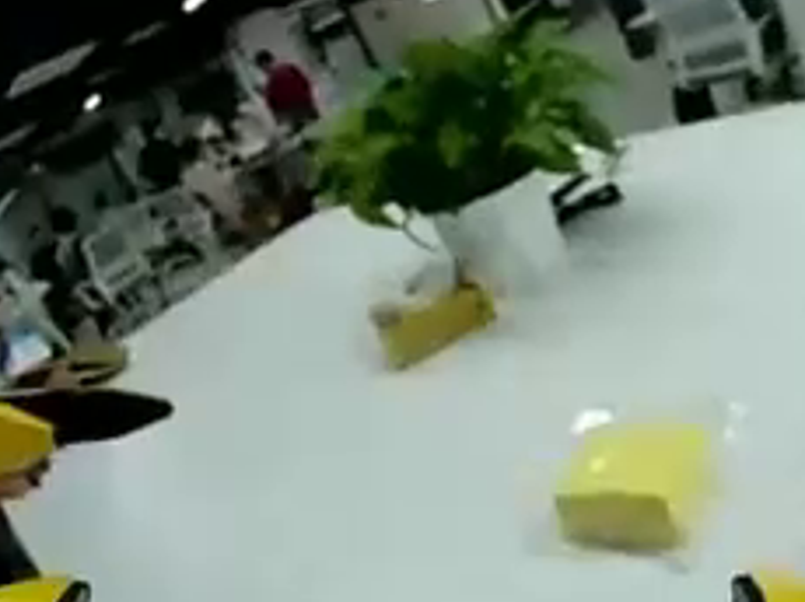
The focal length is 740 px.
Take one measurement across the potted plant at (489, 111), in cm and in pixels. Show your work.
Actual span ≈ 28.3 cm
Opposite edges: (430, 223), (537, 22)
Apparent span = √((537 - 430)² + (223 - 22)²) = 228 px
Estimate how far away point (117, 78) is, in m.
5.717
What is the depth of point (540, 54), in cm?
87.0
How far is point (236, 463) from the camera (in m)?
0.820
